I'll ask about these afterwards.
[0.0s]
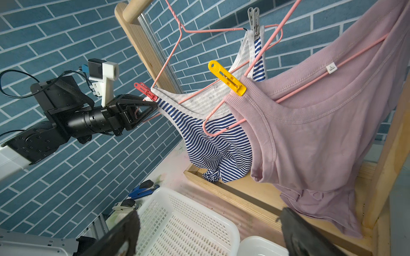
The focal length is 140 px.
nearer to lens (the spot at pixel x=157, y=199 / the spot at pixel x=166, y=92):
spot at pixel x=166, y=92
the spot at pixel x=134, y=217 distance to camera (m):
0.09
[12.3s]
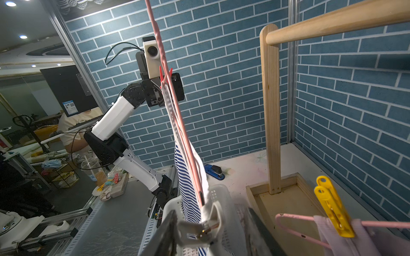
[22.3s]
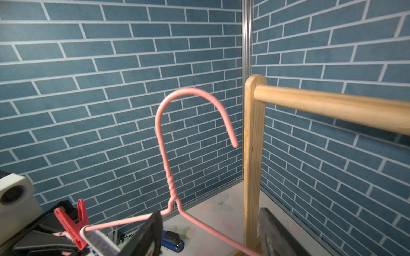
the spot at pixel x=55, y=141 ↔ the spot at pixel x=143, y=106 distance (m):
0.29
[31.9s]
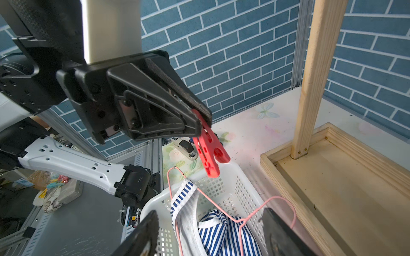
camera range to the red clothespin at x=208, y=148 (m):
0.11
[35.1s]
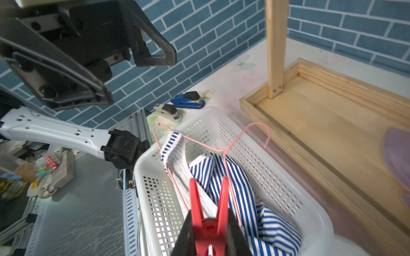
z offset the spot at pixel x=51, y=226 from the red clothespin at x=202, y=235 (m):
0.41
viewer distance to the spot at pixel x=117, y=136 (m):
0.39
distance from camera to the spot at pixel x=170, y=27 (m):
0.55
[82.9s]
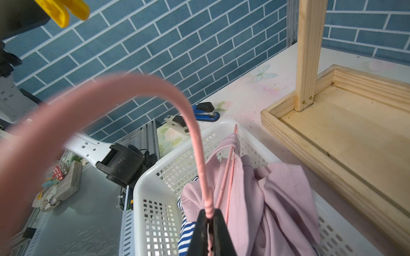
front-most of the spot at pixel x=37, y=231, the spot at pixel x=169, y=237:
spot at pixel x=169, y=237
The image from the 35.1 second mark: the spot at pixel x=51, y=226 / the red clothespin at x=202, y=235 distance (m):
0.71
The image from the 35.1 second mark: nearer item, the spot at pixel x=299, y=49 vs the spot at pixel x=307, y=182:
spot at pixel x=307, y=182
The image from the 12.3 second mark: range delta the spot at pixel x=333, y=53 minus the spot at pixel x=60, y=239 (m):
-0.14
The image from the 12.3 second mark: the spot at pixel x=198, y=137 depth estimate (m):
0.90
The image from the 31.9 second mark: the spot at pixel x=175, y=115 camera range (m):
0.10
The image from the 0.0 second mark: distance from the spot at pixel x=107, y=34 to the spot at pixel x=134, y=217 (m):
0.85
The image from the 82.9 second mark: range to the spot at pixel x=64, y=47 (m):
0.44
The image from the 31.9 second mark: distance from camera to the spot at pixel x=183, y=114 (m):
0.10
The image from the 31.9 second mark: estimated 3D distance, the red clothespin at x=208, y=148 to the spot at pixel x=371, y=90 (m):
0.65
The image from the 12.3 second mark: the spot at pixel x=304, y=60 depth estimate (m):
0.68
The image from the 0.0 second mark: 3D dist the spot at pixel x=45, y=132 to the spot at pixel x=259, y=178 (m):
0.45
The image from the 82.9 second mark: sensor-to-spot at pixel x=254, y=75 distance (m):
0.59
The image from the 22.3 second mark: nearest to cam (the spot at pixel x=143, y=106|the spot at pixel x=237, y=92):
spot at pixel x=143, y=106
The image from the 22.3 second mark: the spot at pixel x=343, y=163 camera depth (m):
0.45
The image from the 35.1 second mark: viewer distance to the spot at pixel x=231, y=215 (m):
0.09
